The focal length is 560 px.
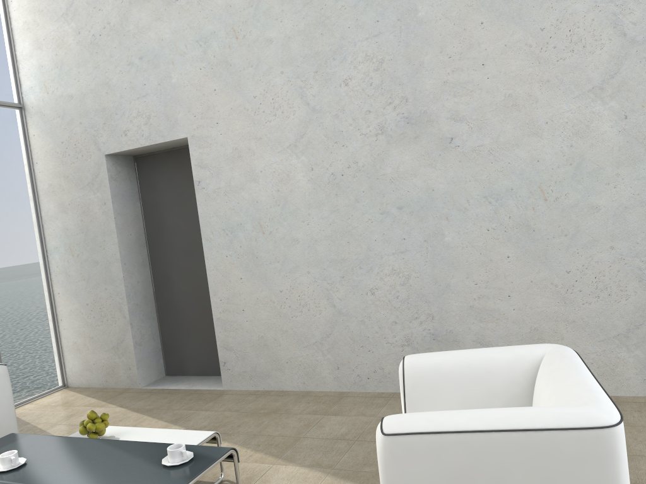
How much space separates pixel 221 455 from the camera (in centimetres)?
237

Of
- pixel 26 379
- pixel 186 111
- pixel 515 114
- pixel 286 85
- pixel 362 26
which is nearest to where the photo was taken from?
pixel 515 114

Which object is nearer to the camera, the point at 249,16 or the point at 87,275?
the point at 249,16

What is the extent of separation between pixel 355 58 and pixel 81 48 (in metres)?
2.58

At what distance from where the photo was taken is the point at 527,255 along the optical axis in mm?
3576

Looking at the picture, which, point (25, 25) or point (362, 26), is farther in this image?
point (25, 25)

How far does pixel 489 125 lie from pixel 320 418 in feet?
7.26

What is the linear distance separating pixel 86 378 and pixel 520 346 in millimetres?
4351

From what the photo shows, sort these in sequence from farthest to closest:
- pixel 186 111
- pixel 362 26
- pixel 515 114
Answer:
pixel 186 111
pixel 362 26
pixel 515 114

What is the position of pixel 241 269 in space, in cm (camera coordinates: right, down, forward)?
(-65, 22, 446)

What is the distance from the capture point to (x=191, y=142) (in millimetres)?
4526

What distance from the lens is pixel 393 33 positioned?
378 centimetres

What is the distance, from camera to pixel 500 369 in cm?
222

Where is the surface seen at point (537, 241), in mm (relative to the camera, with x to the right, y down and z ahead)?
(1357, -6, 3544)

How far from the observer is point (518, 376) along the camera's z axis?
2.19m

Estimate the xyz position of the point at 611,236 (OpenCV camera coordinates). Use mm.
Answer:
(1739, -32, 3371)

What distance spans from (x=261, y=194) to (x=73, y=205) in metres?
1.98

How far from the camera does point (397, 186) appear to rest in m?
3.87

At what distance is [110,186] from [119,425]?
80.9 inches

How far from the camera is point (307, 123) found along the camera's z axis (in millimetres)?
4098

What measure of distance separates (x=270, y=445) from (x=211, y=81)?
275cm

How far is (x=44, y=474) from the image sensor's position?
2410mm

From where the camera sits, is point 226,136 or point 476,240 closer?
point 476,240
